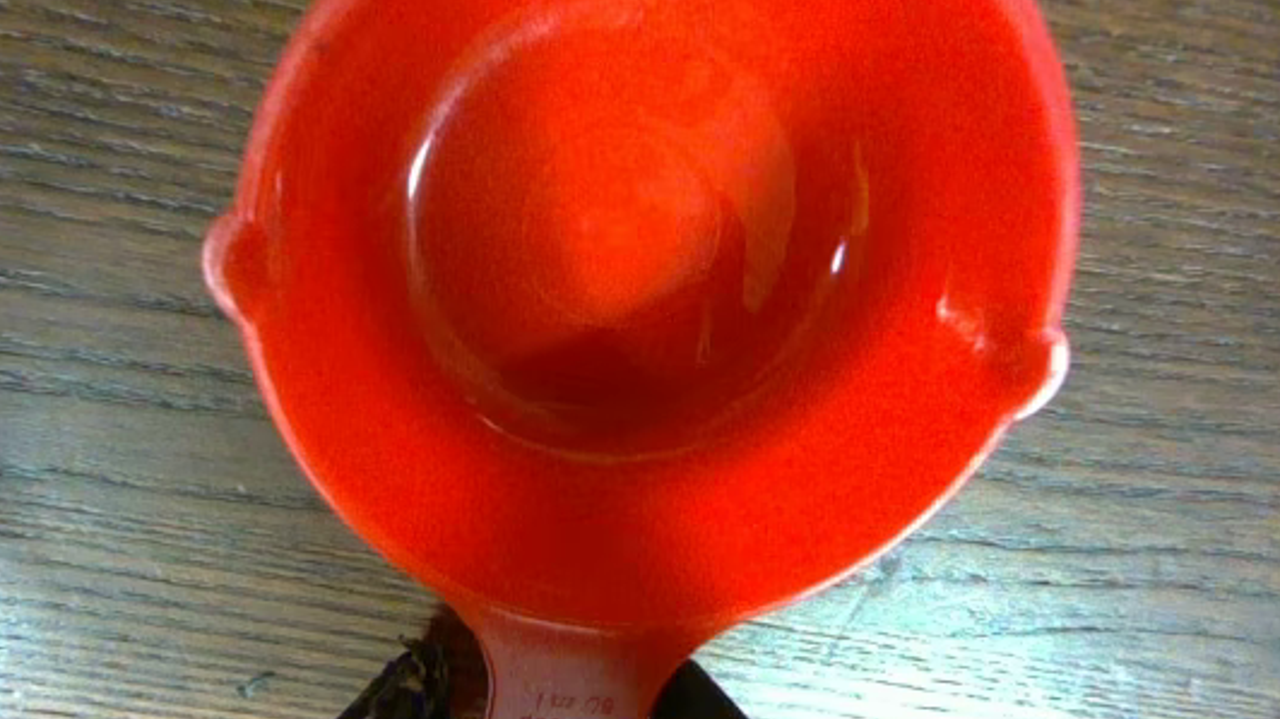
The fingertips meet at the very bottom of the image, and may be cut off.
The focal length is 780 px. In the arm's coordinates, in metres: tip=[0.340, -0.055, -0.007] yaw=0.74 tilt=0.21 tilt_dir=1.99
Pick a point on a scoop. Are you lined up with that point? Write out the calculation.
Scoop: pixel (638, 253)
Spot straight below the gripper: (554, 695)
Offset right in the picture ≈ 0.008 m
Offset up in the picture ≈ 0.053 m
Picture right, in the arm's axes = (cos(yaw), sin(yaw)) = (cos(0.74), sin(0.74)) = (0.738, 0.674)
Picture up, in the arm's axes = (-sin(yaw), cos(yaw)) = (-0.674, 0.738)
Move = offset right × picture right + offset up × picture up = 0.008 × (0.738, 0.674) + 0.053 × (-0.674, 0.738) = (-0.030, 0.045) m
New position = tip + move = (0.340, -0.055) + (-0.030, 0.045) = (0.310, -0.010) m
Distance to move = √((-0.030)² + 0.045²) = 0.054 m
Lined up (within 0.02 m)? 0.054 ≥ 0.02, so no
